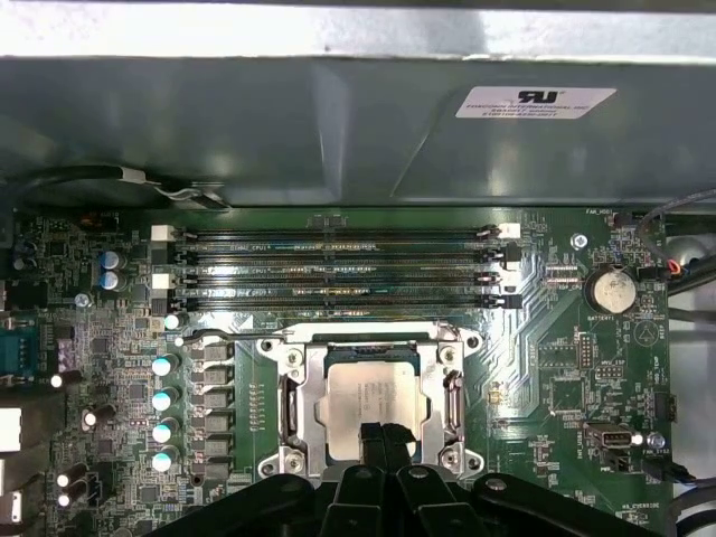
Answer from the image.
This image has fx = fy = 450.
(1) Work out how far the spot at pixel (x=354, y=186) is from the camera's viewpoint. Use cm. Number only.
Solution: 17.3
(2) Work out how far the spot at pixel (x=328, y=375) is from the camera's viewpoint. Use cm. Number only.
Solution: 19.4
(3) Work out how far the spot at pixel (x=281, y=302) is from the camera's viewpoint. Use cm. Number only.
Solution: 20.1
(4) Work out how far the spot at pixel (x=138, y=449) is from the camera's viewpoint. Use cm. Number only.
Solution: 19.8
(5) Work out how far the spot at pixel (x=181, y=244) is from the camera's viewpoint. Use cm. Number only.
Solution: 19.2
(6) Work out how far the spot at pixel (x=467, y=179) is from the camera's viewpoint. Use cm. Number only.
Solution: 16.6
